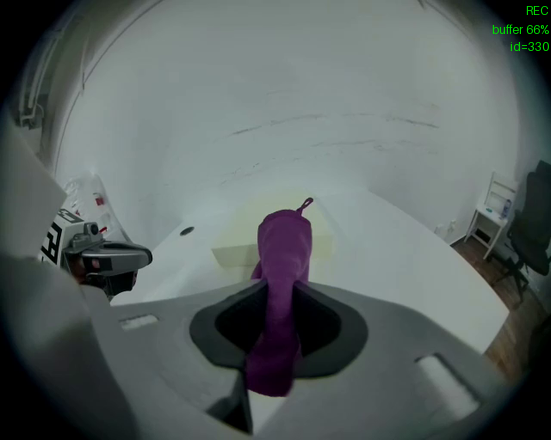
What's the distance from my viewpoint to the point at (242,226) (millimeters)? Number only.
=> 320
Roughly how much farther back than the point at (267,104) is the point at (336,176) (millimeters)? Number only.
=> 113
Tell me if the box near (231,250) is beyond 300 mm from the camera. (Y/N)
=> N.
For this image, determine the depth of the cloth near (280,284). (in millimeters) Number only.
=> 96
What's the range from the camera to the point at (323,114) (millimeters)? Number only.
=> 380
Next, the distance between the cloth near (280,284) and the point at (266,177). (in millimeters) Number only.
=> 456
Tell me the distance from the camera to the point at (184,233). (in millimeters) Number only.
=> 478
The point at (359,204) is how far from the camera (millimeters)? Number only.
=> 417
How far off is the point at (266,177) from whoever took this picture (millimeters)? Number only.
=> 497
